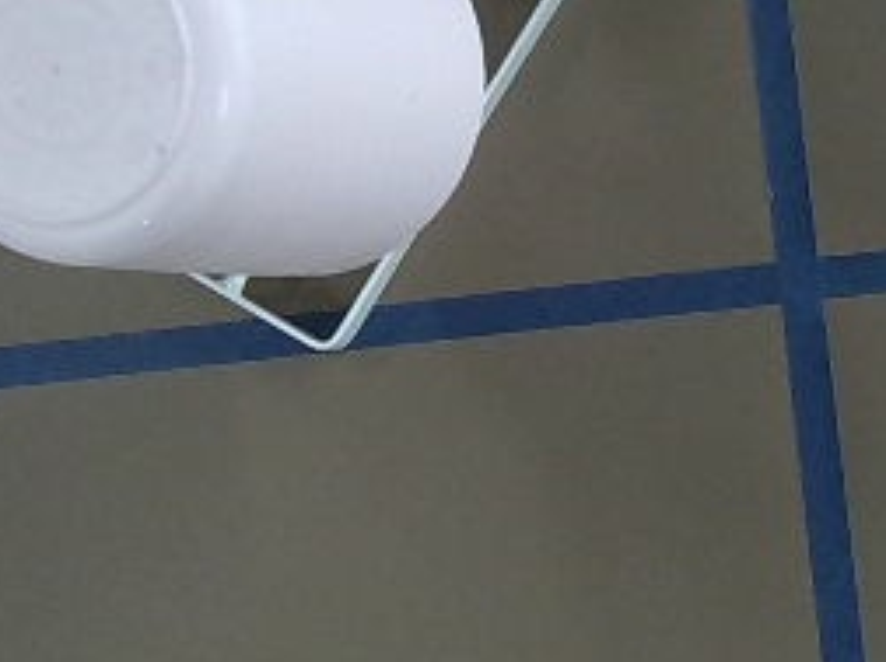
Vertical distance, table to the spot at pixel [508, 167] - 0.0 cm
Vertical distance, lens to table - 38.7 cm
